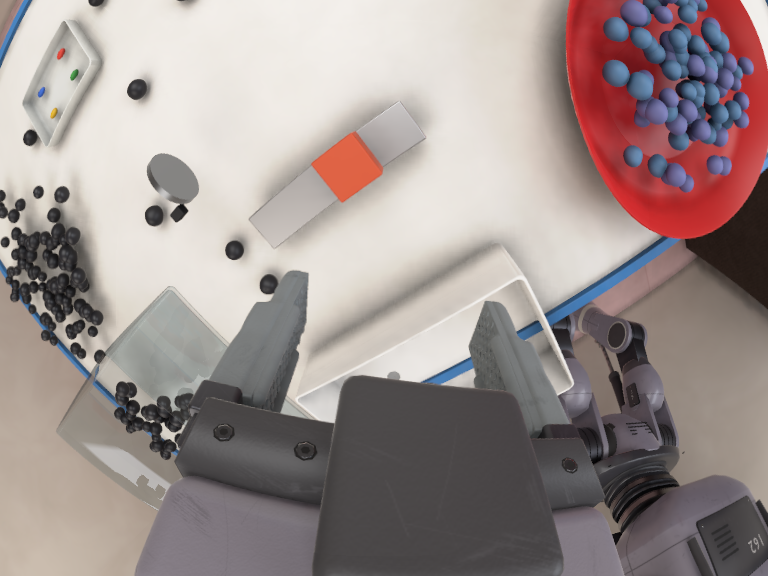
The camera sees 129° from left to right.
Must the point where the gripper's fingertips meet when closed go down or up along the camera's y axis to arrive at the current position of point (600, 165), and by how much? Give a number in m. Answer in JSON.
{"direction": "up", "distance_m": 0.148}

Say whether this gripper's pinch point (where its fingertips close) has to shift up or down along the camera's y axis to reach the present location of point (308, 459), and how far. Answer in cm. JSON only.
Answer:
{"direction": "down", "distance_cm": 2.3}

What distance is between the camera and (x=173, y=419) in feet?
1.68

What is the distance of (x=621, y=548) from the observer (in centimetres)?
37.5

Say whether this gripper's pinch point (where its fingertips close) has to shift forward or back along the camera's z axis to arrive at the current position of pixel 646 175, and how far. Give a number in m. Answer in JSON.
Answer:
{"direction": "forward", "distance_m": 0.196}

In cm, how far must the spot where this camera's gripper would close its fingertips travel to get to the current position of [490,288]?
23.2

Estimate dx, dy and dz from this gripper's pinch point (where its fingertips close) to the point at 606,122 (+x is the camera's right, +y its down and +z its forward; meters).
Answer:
(0.276, -0.219, 0.174)

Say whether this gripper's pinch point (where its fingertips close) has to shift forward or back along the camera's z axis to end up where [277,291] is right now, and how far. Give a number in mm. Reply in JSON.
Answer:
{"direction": "back", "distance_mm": 27}

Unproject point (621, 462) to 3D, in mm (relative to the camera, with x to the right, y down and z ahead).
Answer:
(489, 359, 520)

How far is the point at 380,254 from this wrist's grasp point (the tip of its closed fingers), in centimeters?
29.4

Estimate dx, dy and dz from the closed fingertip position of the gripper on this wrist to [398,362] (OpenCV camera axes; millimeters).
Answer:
(18, 106, 372)

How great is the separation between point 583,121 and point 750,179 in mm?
317

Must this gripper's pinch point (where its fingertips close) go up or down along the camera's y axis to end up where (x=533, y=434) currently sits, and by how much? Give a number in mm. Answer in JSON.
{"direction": "down", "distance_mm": 33}

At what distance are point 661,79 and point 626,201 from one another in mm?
206

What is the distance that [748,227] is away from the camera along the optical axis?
66.9 cm

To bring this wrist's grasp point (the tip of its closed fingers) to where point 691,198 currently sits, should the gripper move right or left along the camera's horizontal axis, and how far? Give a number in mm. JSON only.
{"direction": "right", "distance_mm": 446}

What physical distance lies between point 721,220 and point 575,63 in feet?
1.01

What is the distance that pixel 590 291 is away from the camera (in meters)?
0.45

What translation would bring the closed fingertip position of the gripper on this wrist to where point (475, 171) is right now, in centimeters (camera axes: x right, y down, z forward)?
(10.7, -15.3, 23.1)

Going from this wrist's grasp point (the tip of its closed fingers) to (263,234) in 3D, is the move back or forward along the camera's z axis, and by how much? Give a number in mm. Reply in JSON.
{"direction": "forward", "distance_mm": 230}
